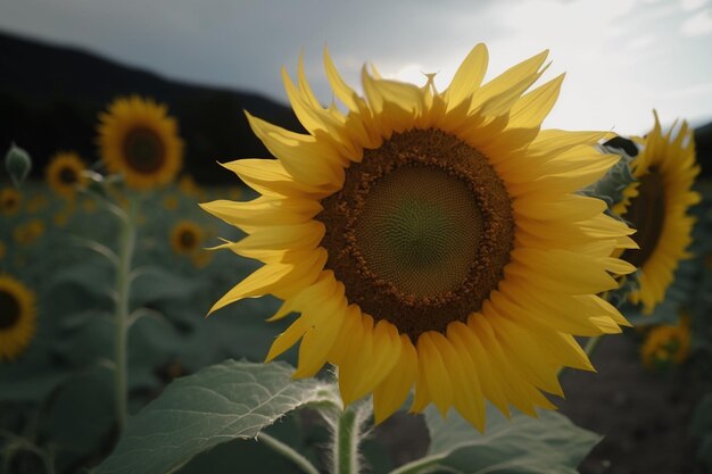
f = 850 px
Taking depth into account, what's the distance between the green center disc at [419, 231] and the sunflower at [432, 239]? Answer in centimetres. It's about 1.0 centimeters.
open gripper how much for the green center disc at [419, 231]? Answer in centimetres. 11.1 centimeters, roughly.
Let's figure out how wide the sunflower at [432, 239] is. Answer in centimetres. roughly 21.7 centimeters
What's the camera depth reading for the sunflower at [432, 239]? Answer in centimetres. It's about 49.6 centimeters away.
